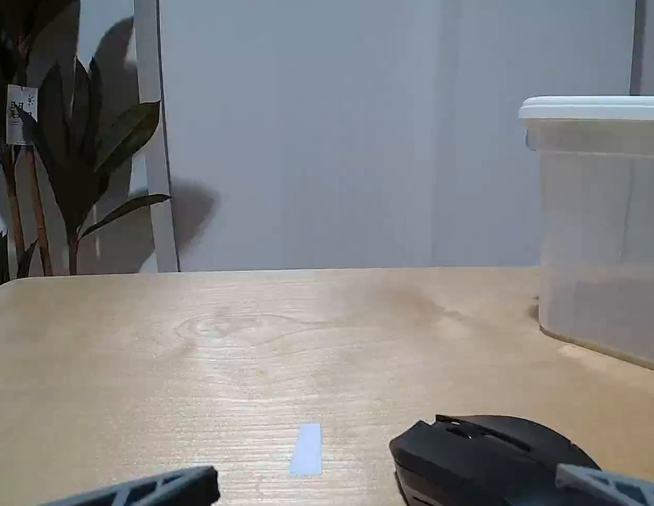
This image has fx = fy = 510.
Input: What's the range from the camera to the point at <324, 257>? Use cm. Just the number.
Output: 159.7
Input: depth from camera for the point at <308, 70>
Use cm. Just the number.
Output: 149.5
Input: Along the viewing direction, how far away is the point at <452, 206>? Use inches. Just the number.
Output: 56.3
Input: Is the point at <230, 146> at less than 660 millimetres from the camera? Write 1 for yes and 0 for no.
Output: 0
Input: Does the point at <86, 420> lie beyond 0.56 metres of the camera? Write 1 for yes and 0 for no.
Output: 0
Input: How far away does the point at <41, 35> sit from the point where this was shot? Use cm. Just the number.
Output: 128.8
